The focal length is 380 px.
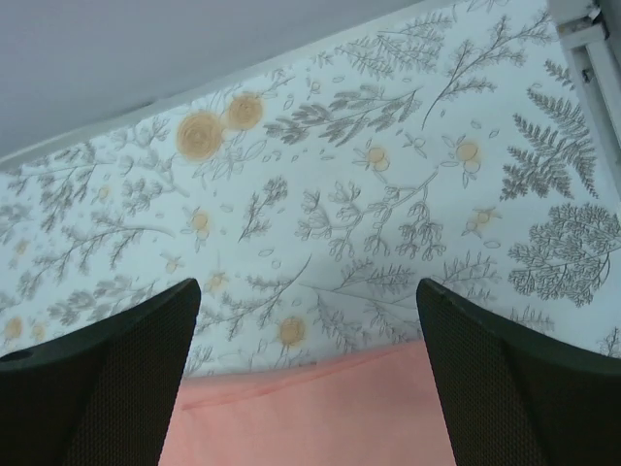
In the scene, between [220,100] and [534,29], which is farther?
[220,100]

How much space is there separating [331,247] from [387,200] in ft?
0.16

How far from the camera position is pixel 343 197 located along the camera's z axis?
26.1 cm

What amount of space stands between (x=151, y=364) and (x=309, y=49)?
244 mm

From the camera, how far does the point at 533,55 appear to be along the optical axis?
0.24m

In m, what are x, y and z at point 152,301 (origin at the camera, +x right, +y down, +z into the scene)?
(-0.048, 0.019, 0.114)

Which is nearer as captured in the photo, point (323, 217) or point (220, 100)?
point (323, 217)

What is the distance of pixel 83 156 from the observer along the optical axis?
31.8 centimetres

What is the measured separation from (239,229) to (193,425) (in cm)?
14.8

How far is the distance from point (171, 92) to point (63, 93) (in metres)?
0.08

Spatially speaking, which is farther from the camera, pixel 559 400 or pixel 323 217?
pixel 323 217

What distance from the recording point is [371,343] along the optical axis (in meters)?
0.25

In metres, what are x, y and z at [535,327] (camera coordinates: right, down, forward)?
(0.135, 0.054, 0.227)

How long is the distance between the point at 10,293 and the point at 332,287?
0.29 m

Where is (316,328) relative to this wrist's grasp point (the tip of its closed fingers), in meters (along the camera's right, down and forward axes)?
(0.005, 0.043, 0.111)

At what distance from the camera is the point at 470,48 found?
0.807ft

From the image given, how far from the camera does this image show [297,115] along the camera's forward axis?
0.896 ft

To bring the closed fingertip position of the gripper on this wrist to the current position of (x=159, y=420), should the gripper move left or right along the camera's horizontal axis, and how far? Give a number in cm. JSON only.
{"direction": "left", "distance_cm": 4.3}

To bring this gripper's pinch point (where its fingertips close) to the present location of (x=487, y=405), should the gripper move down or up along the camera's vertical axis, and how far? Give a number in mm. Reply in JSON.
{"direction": "down", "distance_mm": 21}

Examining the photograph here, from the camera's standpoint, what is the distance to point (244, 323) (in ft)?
0.90

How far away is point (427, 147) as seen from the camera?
24.9 cm

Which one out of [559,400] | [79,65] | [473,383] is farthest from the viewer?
[79,65]

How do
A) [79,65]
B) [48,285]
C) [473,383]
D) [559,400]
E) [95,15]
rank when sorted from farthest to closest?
1. [48,285]
2. [79,65]
3. [95,15]
4. [473,383]
5. [559,400]

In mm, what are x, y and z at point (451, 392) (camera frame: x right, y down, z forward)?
(42, 46, 112)

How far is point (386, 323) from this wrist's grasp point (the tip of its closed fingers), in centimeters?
11.8

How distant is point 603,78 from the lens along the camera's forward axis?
0.23 m

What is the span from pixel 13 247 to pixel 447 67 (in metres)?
0.38
